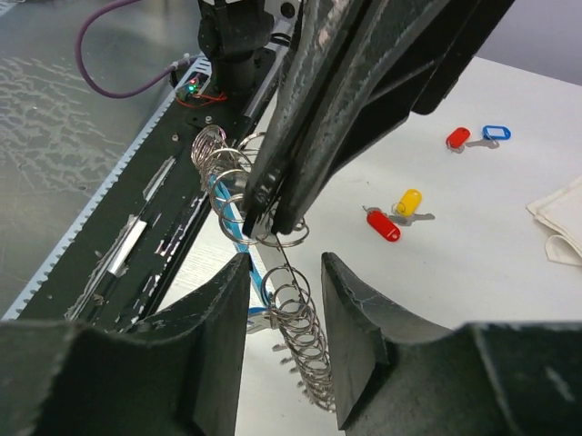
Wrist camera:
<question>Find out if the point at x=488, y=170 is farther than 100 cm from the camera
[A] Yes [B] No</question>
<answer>[B] No</answer>
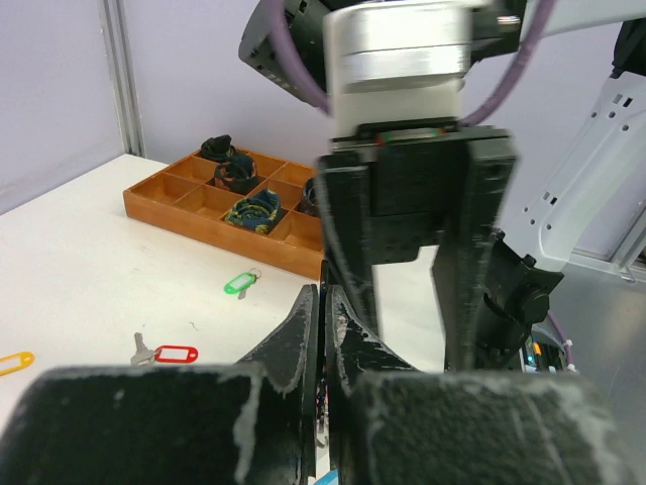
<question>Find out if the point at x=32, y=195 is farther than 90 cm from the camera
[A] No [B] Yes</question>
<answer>[A] No</answer>
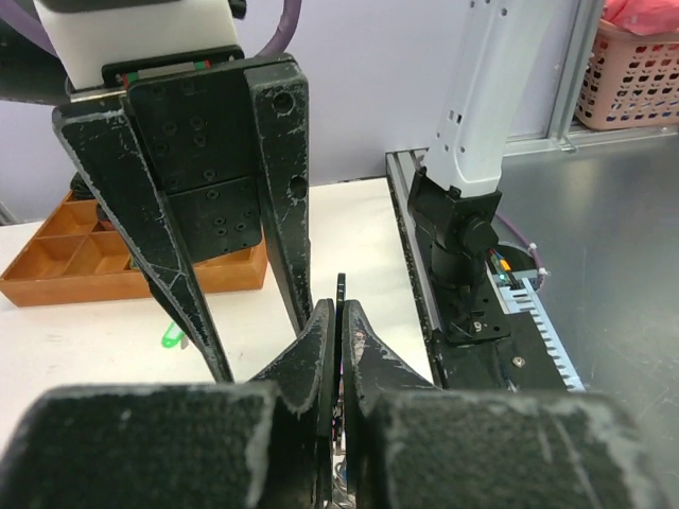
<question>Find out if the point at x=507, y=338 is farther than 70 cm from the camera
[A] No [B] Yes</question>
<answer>[A] No</answer>
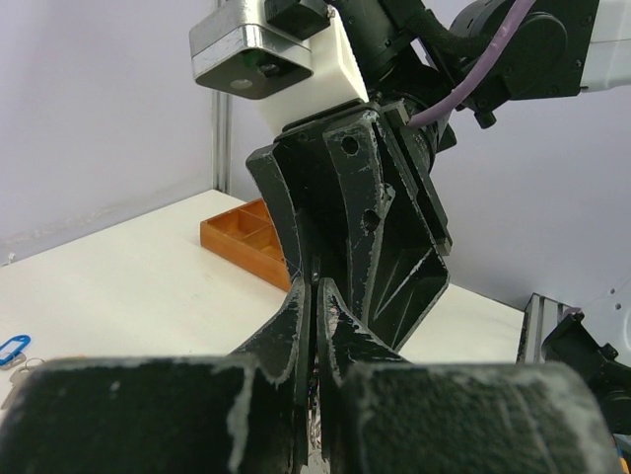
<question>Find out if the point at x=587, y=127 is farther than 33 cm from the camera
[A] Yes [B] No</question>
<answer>[A] Yes</answer>
